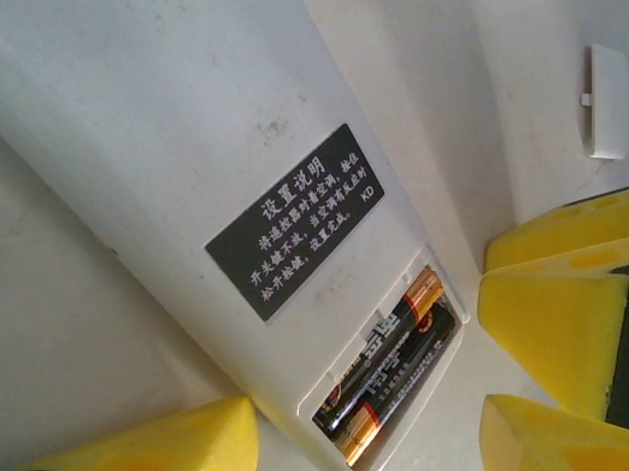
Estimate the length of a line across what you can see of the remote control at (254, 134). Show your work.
Actual size: about 5.0 cm
Endpoints: (122, 260), (332, 61)
Apparent size = sqrt((332 - 122)^2 + (260 - 61)^2) = 289 px
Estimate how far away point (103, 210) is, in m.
0.066
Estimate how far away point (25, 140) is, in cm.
6.1
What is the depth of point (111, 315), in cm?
8.0
